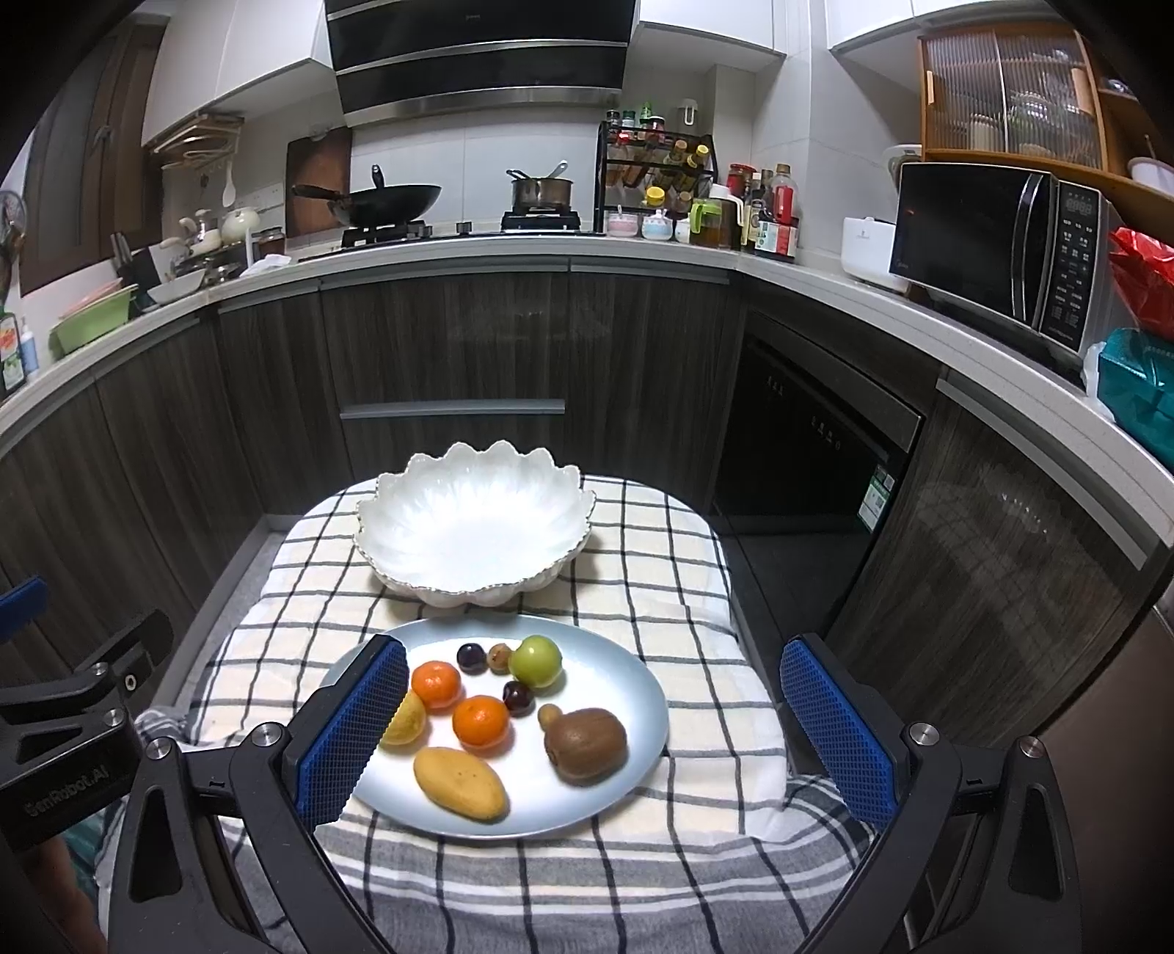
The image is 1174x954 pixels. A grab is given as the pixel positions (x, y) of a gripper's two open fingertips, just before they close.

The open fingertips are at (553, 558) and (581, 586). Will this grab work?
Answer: No

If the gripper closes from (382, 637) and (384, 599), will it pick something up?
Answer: No

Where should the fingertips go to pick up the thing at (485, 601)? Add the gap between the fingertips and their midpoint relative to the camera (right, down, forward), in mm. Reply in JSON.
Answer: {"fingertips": [[467, 585], [475, 627]], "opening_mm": 58, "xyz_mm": [-121, 99, 429]}

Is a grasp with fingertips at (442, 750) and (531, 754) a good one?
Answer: No

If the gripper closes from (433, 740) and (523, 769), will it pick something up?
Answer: No

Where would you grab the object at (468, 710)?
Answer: [[445, 742], [522, 721]]

